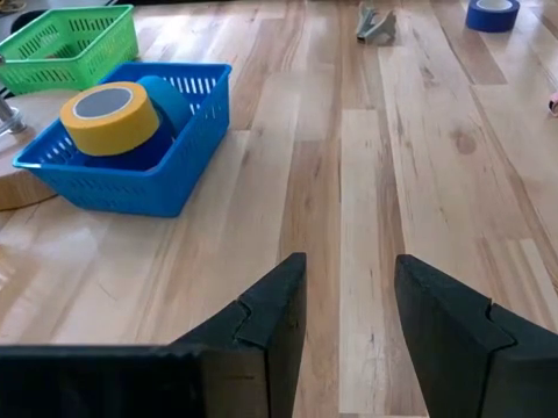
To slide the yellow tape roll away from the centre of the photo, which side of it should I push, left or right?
right
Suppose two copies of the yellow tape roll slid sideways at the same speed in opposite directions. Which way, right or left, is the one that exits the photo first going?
left
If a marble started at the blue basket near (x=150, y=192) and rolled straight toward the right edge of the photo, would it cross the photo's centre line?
yes
